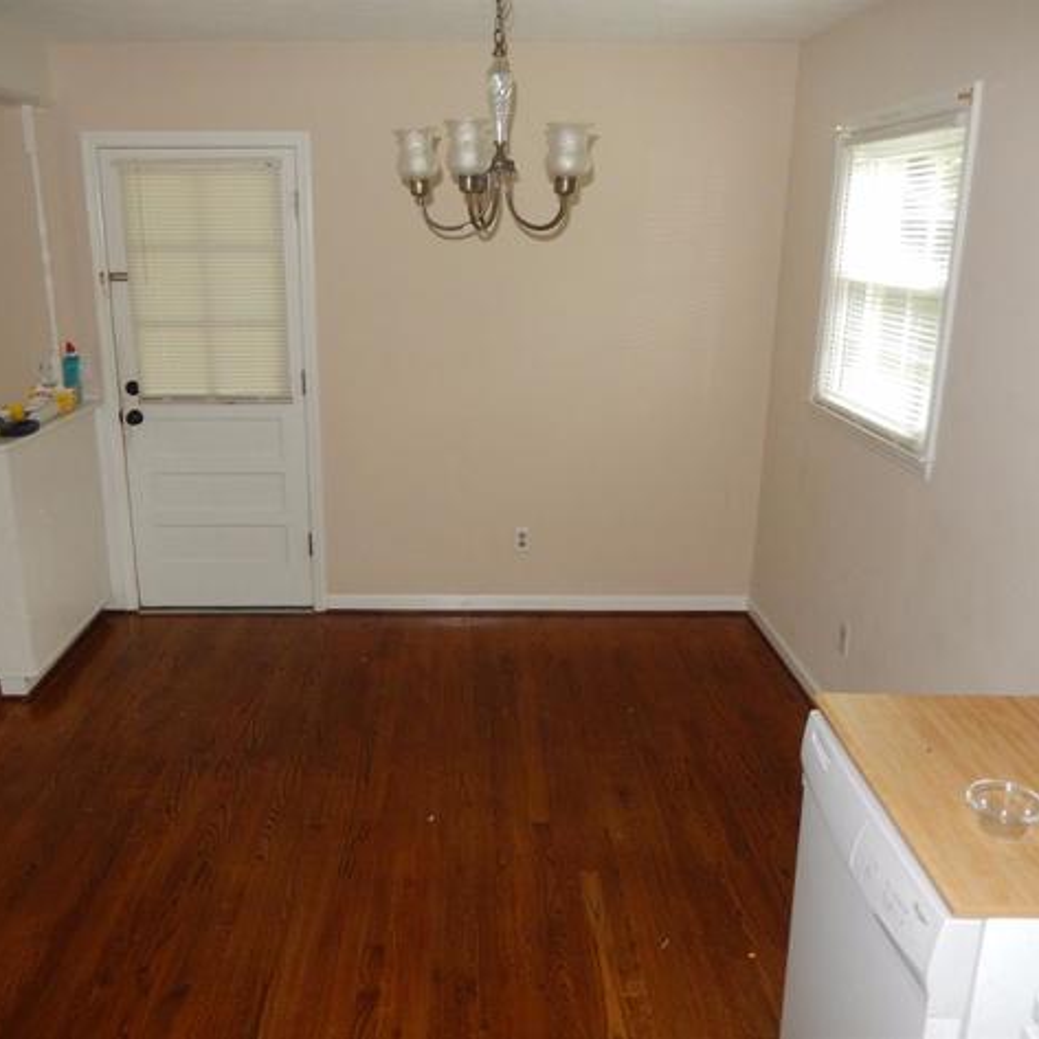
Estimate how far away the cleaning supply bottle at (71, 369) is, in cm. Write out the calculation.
Edges: (72, 342), (75, 403)
Actual size: about 26.3 cm
Size in pixels = sqrt((75 - 72)^2 + (403 - 342)^2) = 61 px
Focal length: about 1000 px
Distance from the camera = focal length * actual size / size in pixels = 1000 * 26.3 / 61 = 431.1 cm
